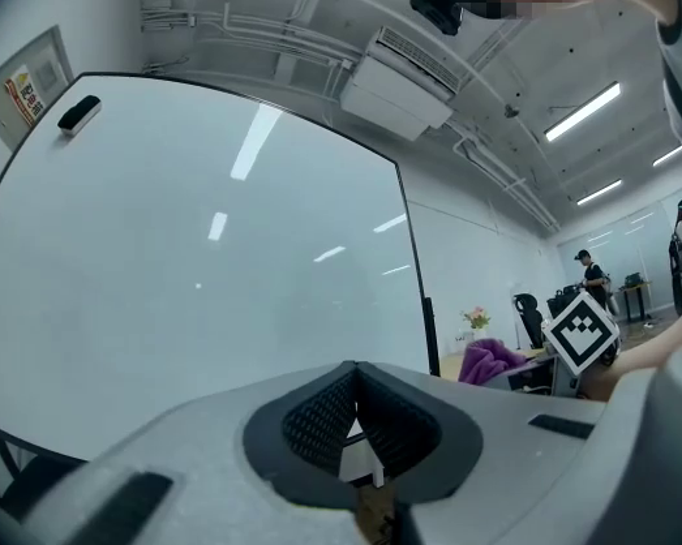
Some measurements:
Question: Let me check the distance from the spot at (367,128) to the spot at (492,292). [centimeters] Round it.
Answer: The distance is about 232 cm.

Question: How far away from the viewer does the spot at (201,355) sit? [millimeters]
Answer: Roughly 272 mm from the viewpoint.

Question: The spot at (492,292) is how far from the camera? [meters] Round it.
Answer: 1.96 m from the camera.

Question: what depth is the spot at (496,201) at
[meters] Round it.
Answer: Maybe 2.68 m.

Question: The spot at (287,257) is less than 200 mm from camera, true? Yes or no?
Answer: no

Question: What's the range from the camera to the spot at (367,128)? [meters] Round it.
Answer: Somewhere near 1.75 m.

